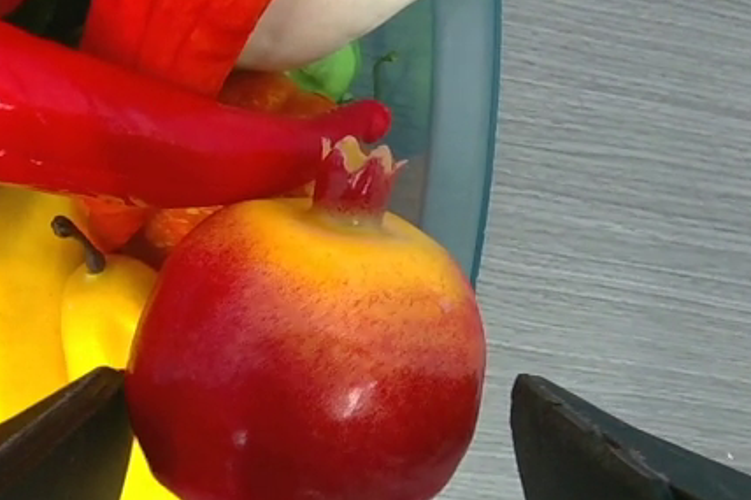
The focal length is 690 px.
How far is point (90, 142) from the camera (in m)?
0.12
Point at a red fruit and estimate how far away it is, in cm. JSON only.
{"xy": [309, 355], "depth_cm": 11.6}
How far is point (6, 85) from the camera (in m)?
0.11
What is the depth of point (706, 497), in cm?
8.2
